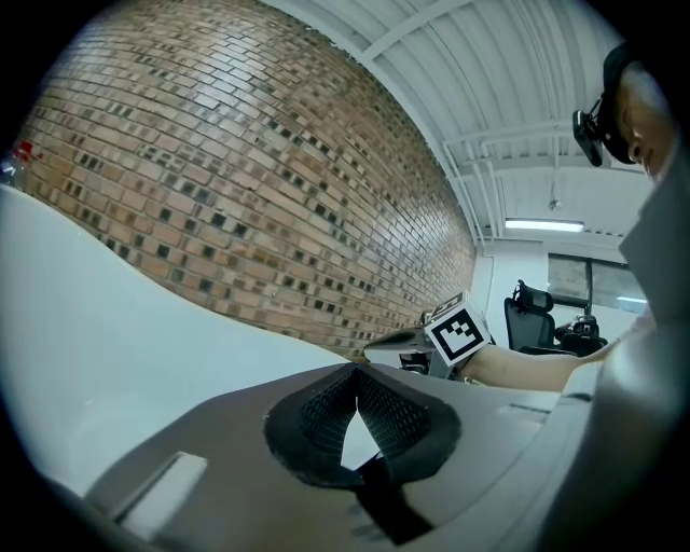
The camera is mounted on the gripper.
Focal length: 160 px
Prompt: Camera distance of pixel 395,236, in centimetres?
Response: 106.2 centimetres

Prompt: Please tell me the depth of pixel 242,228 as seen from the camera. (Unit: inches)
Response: 21.0 inches

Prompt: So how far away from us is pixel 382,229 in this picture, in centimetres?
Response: 97.9 centimetres

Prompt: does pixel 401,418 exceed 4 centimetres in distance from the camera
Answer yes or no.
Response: Yes

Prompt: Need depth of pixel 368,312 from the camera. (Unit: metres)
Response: 0.987 metres

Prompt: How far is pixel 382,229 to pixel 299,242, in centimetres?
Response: 54.0 centimetres

